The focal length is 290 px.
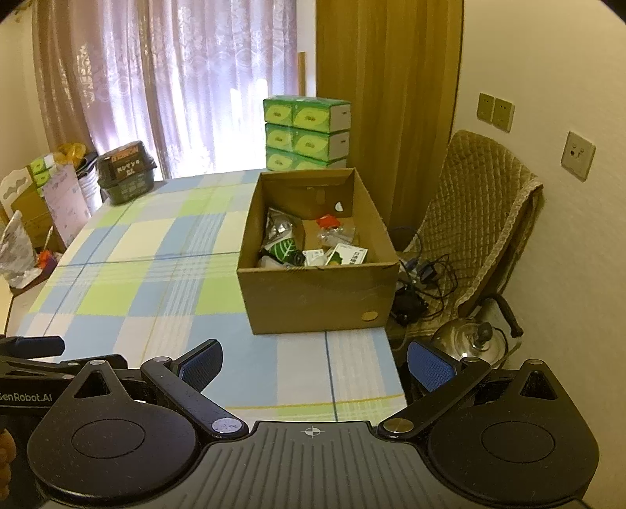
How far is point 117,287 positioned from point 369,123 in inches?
34.19

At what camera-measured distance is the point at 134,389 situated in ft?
0.24

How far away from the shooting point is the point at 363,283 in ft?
1.24

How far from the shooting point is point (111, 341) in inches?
16.39

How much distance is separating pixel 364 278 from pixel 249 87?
60.98 inches

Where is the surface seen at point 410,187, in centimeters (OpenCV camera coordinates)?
(37.8, -32.2, 105.0)

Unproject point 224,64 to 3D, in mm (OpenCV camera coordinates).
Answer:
(-496, -1174, 1308)

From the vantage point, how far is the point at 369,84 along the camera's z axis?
0.78 metres

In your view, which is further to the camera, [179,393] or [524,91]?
[524,91]

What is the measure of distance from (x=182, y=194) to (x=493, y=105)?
0.99 metres

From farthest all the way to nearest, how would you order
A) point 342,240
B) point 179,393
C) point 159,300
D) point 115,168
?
1. point 115,168
2. point 342,240
3. point 159,300
4. point 179,393

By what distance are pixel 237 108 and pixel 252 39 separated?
438 mm

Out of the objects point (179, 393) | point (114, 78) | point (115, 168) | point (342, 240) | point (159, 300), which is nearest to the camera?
point (179, 393)

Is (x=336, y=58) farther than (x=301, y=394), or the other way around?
(x=336, y=58)

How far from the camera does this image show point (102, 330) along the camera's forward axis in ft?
1.42

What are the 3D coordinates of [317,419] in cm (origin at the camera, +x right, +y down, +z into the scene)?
(0.7, 18.6, 33.6)

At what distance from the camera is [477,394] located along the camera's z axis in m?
0.07

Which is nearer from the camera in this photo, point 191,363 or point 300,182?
point 191,363

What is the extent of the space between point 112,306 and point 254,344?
31.5 centimetres

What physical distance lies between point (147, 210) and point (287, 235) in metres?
0.50

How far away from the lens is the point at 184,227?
68.0 centimetres

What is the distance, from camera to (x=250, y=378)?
382mm

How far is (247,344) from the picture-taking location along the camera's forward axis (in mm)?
428
